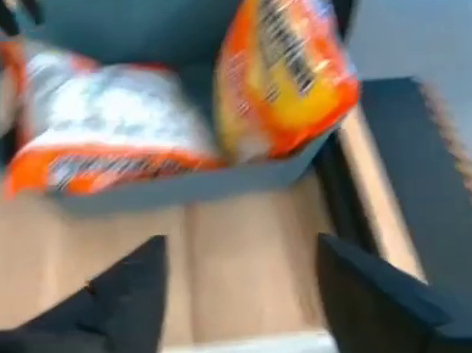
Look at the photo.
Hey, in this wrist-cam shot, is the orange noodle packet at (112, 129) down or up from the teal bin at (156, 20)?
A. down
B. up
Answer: A. down
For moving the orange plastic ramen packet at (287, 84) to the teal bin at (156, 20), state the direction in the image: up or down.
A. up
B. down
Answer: A. up
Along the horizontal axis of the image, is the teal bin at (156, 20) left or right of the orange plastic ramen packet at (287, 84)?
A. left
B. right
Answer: A. left
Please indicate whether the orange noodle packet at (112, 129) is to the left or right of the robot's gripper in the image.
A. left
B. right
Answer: A. left
